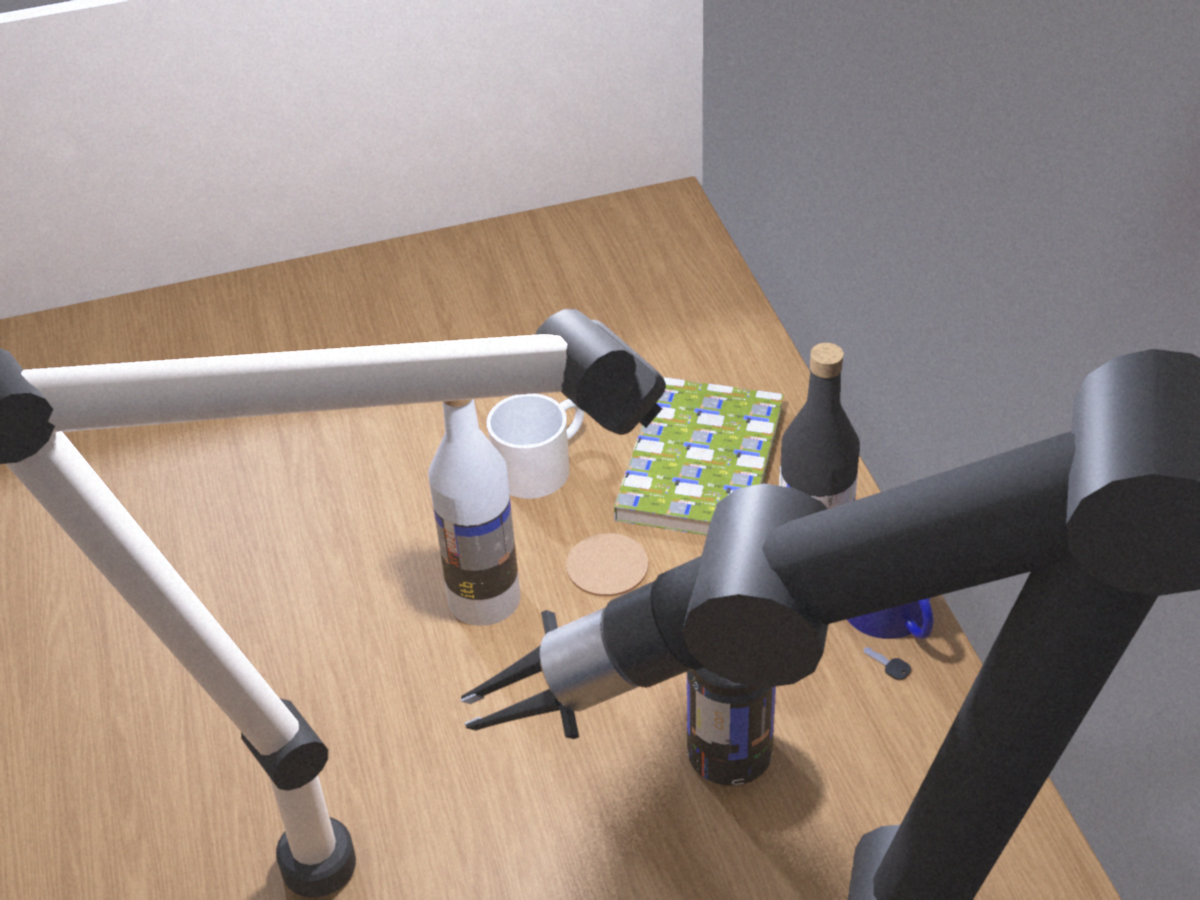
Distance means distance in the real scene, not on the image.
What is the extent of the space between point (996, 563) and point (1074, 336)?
2.106 m

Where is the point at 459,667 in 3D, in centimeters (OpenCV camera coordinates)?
(-14.1, 21.8, 170.5)

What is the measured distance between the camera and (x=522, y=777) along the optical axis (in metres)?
1.607

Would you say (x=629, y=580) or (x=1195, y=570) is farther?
(x=629, y=580)

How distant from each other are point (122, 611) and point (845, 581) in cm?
95.3

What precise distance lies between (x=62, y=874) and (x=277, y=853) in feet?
0.677

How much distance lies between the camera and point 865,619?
1.700 m

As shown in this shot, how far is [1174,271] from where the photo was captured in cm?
314.3

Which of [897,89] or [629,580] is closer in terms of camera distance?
[629,580]

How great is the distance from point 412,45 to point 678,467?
24.48 inches

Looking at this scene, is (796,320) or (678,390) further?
(796,320)

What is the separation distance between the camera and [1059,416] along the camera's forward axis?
2877 mm

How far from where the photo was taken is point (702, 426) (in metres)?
1.911

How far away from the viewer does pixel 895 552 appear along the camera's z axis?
3.477 feet

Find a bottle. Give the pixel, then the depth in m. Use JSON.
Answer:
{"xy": [474, 520], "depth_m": 1.635}

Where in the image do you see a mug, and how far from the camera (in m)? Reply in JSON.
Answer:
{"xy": [533, 428], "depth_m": 1.912}

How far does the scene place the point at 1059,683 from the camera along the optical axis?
1062 mm

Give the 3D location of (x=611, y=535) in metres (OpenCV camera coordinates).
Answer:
(0.012, 0.092, 1.822)

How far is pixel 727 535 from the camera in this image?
1.165 metres
